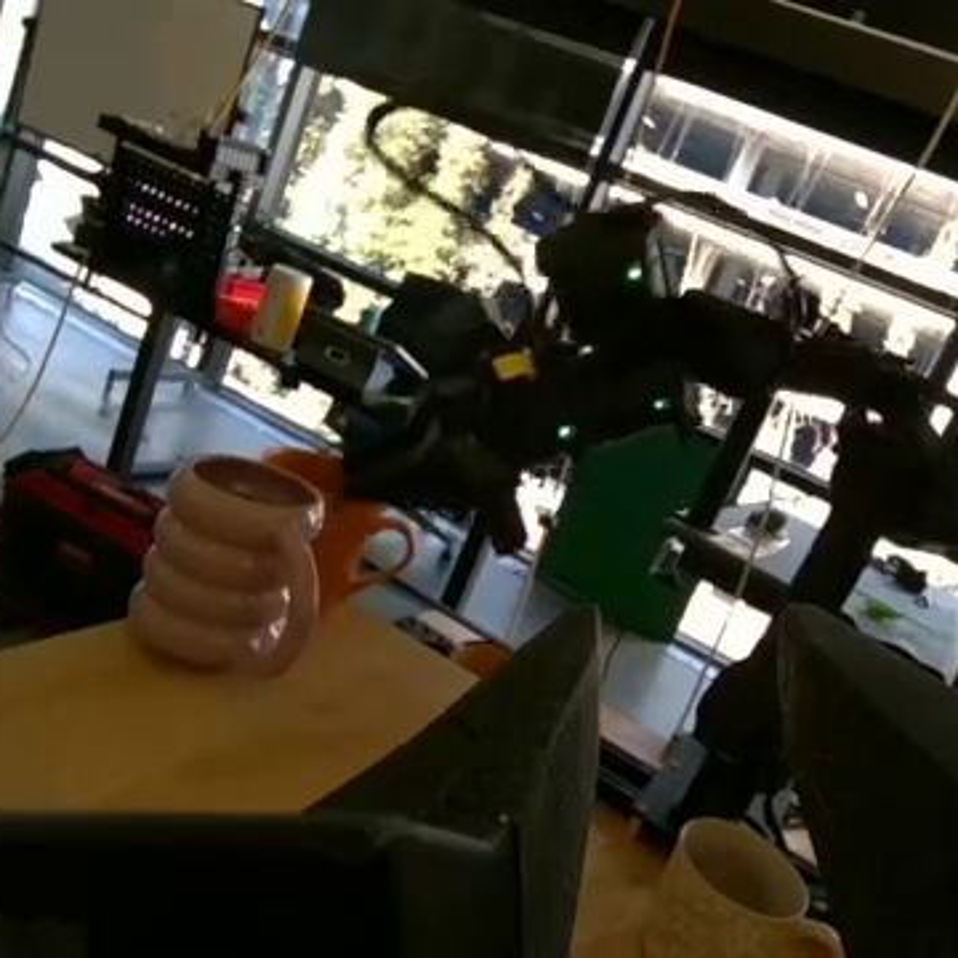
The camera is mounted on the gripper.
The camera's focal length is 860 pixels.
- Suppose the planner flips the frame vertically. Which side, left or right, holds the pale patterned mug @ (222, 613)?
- Left
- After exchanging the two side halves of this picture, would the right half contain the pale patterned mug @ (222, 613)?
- Yes
